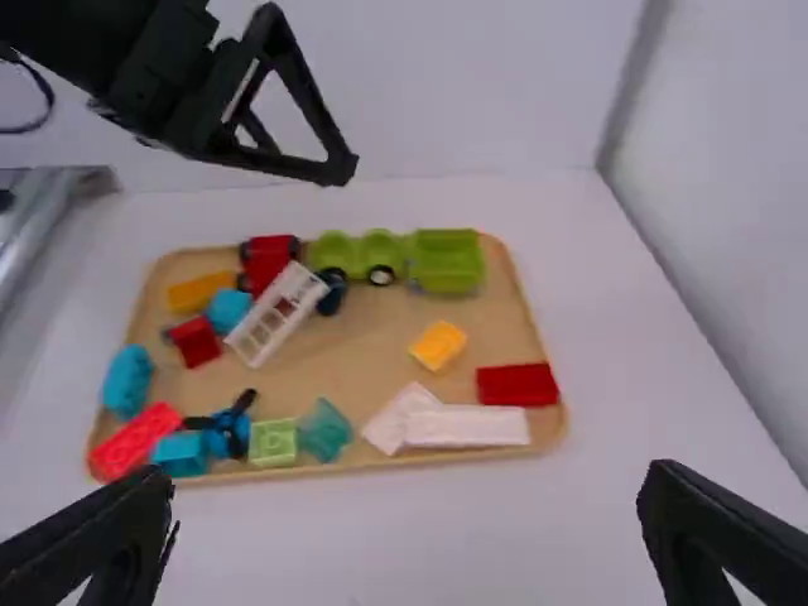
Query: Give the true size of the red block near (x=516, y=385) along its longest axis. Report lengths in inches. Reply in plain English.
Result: The maximum extent of the red block near (x=516, y=385) is roughly 2.6in.
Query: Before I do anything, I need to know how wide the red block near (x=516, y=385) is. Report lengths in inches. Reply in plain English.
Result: The span of the red block near (x=516, y=385) from edge to edge is 1.4in.
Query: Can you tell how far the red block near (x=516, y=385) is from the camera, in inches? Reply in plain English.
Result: From the look of it, the red block near (x=516, y=385) is 16.1in from the camera.
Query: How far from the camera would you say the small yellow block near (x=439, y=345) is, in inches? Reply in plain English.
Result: From the viewpoint of this photo, the small yellow block near (x=439, y=345) is 17.3in away.
